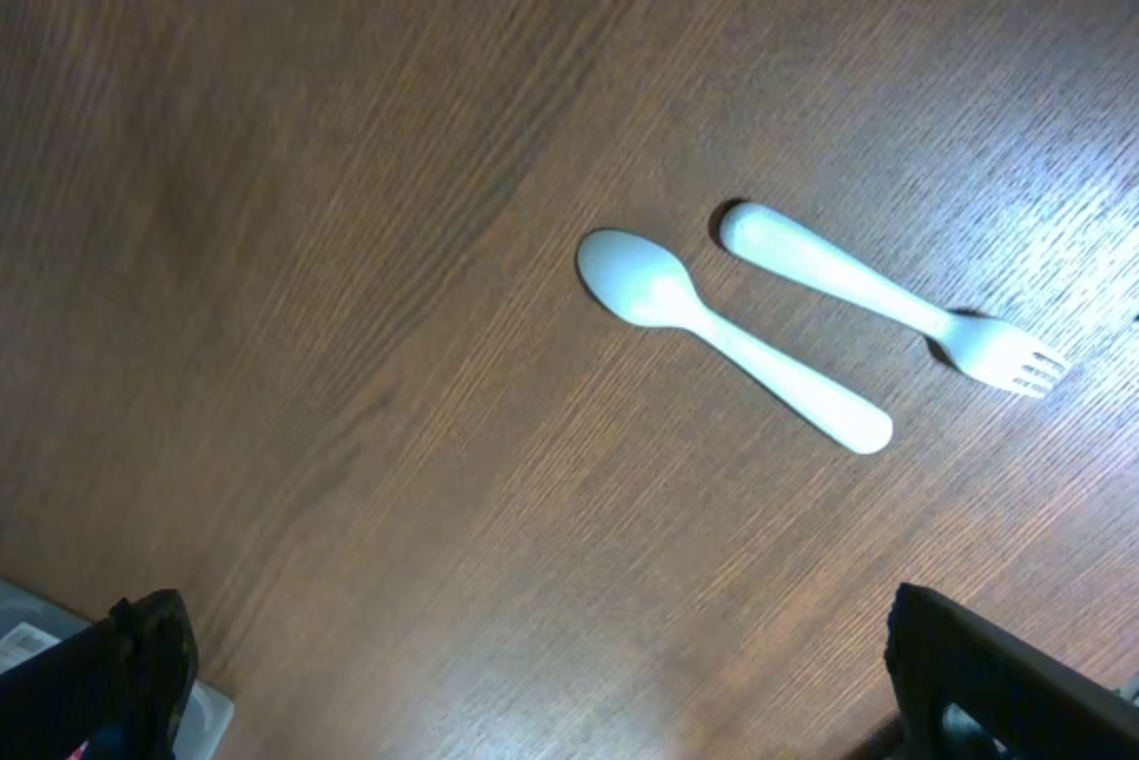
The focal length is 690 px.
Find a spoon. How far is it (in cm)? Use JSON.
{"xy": [635, 275], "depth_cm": 28.2}
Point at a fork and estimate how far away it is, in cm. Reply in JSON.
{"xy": [996, 351], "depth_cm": 27.7}
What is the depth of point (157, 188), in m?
0.302
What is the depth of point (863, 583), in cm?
33.1
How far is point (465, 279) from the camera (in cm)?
30.1
